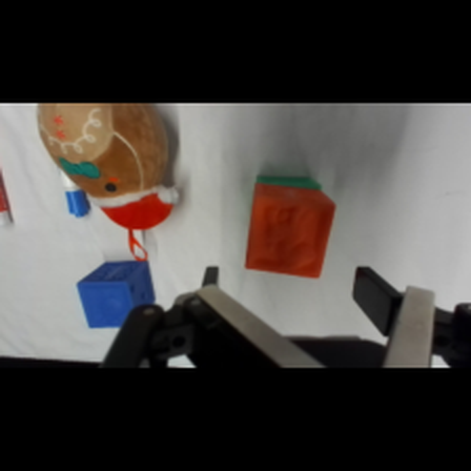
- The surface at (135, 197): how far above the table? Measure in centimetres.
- 5.4 cm
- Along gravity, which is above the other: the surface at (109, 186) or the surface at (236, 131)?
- the surface at (109, 186)
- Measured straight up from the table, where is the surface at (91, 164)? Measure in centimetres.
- 7.2 cm
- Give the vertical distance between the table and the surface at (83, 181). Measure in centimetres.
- 6.3 cm
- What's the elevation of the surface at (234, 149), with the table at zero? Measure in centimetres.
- 0.0 cm
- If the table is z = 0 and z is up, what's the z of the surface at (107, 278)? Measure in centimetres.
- 3.9 cm
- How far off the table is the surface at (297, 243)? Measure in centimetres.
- 9.5 cm
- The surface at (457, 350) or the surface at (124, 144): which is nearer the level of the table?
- the surface at (124, 144)
